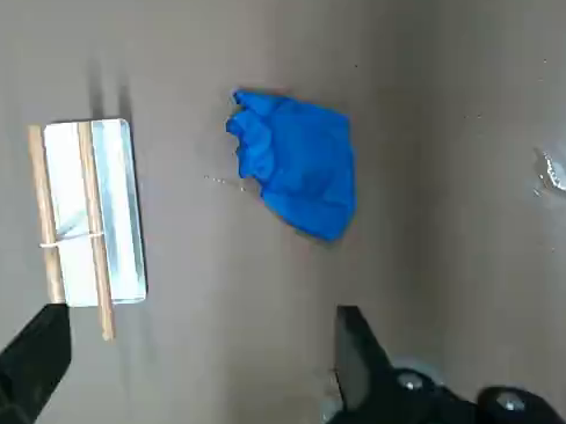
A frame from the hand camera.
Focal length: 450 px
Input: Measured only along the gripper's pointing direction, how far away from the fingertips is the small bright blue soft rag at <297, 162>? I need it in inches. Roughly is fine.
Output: 16
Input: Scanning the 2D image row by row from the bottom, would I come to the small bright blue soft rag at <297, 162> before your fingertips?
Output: no
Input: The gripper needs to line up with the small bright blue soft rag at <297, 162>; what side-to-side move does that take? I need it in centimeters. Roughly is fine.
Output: 8 to the right
